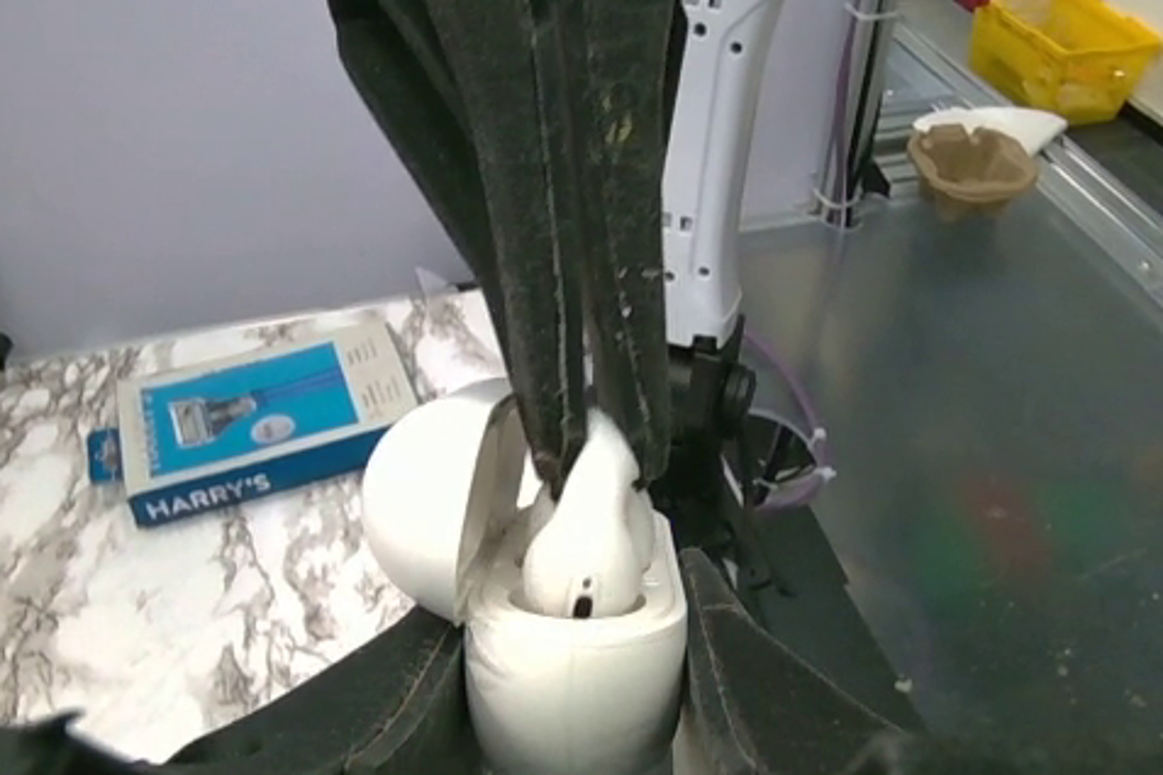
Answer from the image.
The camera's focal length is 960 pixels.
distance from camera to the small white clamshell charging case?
9.4 centimetres.
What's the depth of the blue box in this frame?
62.9 centimetres.
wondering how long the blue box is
18.9 centimetres.
